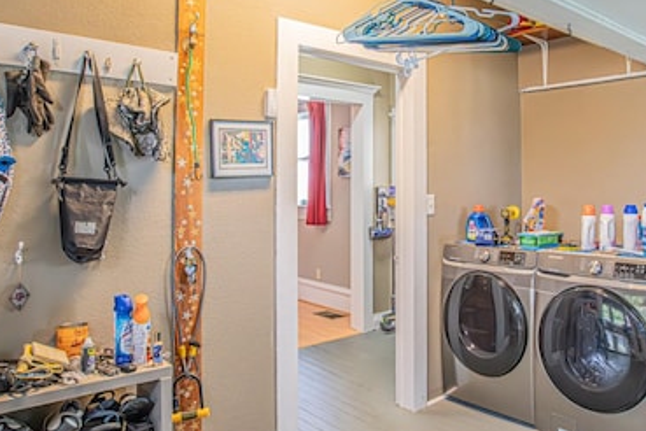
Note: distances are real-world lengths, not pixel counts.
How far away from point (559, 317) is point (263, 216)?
160 centimetres

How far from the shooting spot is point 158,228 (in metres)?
2.31

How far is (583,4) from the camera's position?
211cm

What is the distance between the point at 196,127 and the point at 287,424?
147cm

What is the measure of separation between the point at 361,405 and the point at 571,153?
2.14 m

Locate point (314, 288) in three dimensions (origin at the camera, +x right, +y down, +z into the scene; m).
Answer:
(-0.07, 0.82, 6.28)

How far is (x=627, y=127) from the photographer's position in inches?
124

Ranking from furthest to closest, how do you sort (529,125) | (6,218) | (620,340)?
(529,125), (620,340), (6,218)

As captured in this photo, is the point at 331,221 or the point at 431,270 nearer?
the point at 431,270

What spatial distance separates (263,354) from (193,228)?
694 mm

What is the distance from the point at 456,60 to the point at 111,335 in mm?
2463

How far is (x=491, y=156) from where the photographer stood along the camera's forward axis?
3.59m

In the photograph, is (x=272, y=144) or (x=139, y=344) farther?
(x=272, y=144)

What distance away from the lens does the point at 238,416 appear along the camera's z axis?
8.43ft

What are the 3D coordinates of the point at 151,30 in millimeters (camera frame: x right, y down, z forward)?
(-682, -753, 2256)

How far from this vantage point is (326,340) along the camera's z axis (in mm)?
4848

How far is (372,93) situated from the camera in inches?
201

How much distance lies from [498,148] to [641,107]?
0.95m

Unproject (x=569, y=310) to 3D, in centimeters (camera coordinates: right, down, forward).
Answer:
(128, 49, 266)

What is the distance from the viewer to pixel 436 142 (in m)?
3.28

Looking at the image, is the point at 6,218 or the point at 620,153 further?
the point at 620,153

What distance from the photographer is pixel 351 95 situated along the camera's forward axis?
4.99 meters

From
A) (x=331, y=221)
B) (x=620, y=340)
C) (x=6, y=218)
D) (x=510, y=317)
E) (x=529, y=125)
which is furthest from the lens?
(x=331, y=221)
